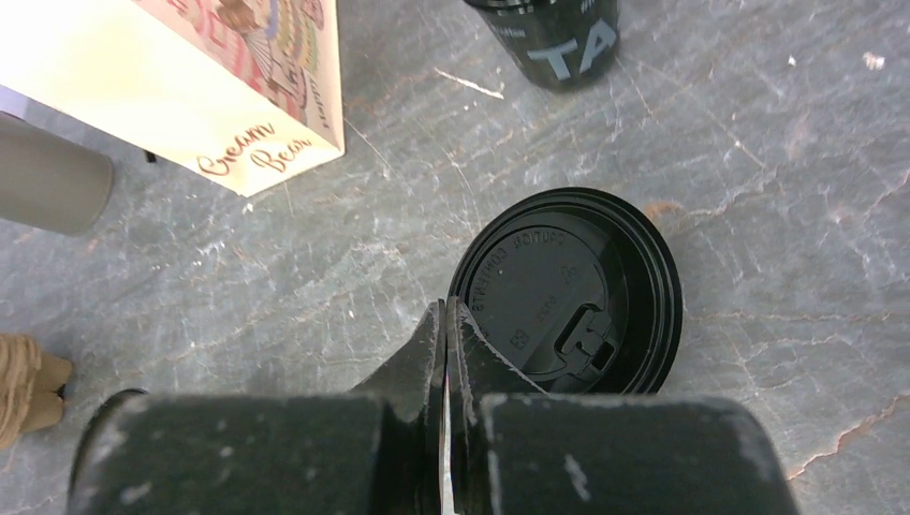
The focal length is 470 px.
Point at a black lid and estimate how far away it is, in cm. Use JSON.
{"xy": [567, 279], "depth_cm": 17.3}
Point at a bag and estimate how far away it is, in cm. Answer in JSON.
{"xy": [203, 77], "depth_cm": 28.0}
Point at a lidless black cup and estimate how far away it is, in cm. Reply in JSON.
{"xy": [557, 34], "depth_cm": 24.0}
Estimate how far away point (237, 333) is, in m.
0.378
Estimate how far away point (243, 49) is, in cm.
29.4
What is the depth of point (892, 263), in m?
0.209
